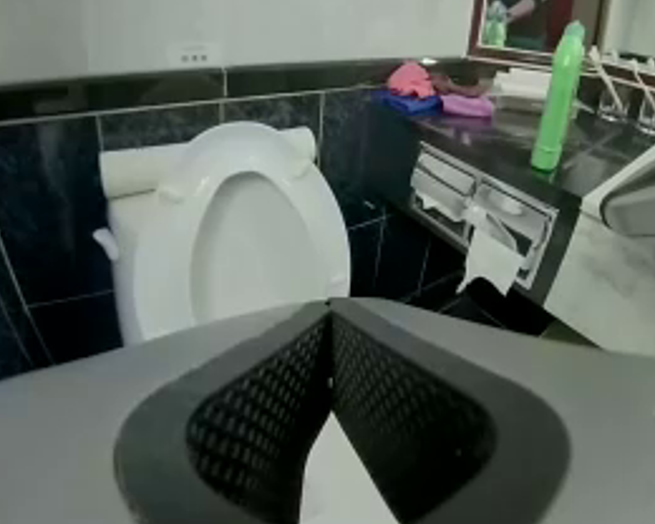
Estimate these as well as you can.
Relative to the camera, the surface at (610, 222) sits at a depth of 21.6 centimetres.
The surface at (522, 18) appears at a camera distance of 88.7 centimetres.
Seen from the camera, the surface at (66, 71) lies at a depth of 50.6 centimetres.
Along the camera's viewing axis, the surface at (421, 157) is 77.0 centimetres out.
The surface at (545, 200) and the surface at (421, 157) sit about 28.4 centimetres from each other.
